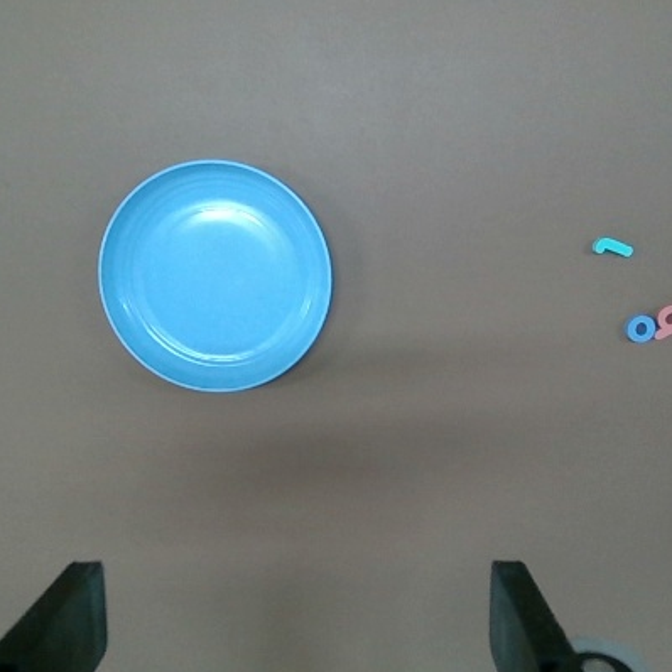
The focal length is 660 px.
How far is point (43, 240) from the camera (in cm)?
57.3
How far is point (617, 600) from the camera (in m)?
0.635
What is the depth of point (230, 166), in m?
0.540
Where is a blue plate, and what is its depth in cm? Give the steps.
Location: (215, 277)
Opposite edges: (98, 276), (333, 276)
Apparent span = 333 - 98 = 235 px
Physical span ≈ 19.8 cm
Distance = focal length × physical span / apparent span = 660 × 19.8 / 235 = 55.6 cm
